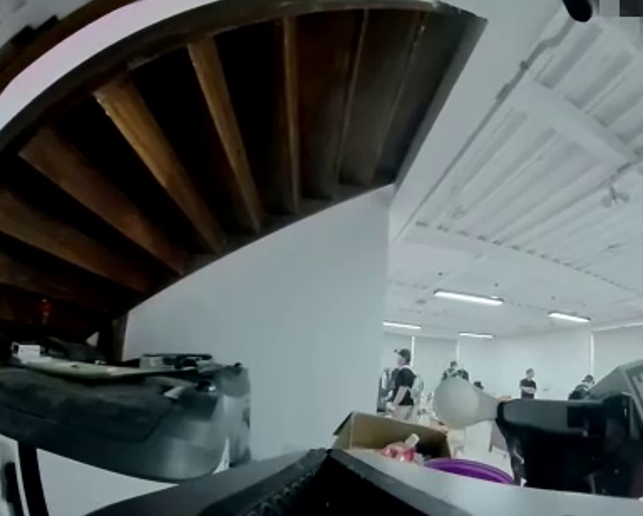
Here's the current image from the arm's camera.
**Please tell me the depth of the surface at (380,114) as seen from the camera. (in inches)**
50.6 in

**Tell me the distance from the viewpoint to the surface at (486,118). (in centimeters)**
113.9 cm

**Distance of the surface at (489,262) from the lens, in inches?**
115.5 in

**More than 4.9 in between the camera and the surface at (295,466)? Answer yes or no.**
no

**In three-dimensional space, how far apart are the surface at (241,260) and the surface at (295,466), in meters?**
1.663 m

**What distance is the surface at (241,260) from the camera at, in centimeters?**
165.5 cm

